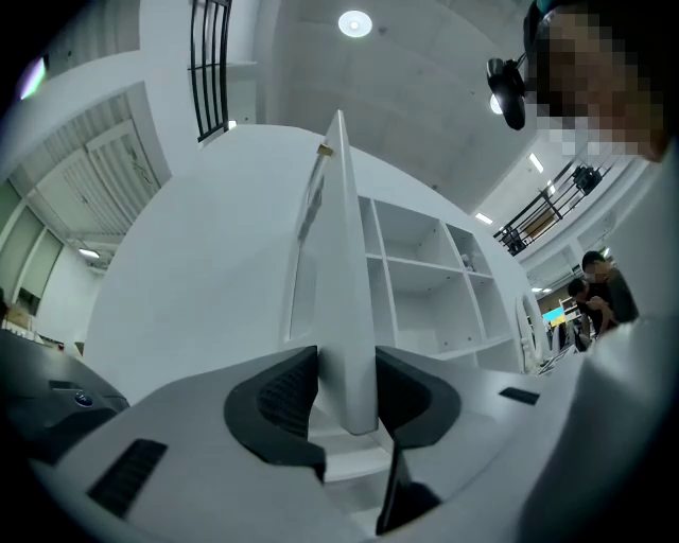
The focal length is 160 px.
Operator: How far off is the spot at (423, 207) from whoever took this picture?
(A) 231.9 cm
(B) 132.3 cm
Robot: (B) 132.3 cm
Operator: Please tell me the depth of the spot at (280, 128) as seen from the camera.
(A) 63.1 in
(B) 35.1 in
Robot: (A) 63.1 in
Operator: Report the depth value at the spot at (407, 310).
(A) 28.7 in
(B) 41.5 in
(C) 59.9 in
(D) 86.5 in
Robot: (A) 28.7 in
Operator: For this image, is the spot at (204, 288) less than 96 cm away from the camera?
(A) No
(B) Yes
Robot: (B) Yes
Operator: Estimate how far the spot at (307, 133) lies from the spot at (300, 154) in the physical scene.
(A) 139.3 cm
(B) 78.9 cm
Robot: (B) 78.9 cm
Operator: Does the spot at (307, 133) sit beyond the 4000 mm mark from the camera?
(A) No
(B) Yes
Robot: (A) No
